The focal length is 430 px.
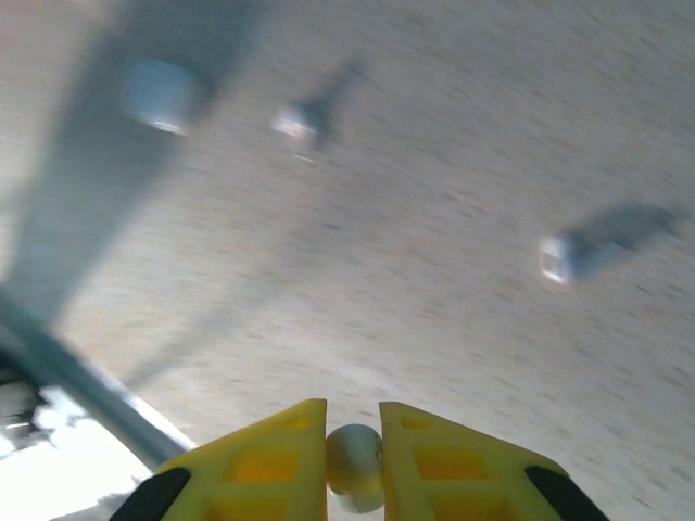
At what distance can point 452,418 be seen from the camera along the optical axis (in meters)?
0.225

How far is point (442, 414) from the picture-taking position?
227 mm

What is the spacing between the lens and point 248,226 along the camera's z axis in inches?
10.97

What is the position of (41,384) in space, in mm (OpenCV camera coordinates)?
(-279, 109, 382)

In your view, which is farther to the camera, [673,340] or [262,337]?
[262,337]

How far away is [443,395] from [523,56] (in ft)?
0.577

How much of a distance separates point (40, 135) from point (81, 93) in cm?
6.4

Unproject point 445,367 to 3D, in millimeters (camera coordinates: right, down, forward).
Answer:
(51, 55, 226)

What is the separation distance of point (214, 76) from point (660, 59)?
0.252m

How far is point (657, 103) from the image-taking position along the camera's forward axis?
183 millimetres

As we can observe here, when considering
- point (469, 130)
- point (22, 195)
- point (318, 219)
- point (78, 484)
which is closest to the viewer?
point (469, 130)

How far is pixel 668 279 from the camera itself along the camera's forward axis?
7.20 inches

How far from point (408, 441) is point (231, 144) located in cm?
25.4

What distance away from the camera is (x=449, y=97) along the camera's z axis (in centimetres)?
22.1

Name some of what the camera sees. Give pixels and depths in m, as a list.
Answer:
- speckled tan tabletop [456, 217]: 0.221 m

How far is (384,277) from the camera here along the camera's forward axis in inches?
9.41

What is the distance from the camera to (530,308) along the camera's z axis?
0.207 metres

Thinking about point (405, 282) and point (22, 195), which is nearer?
point (405, 282)
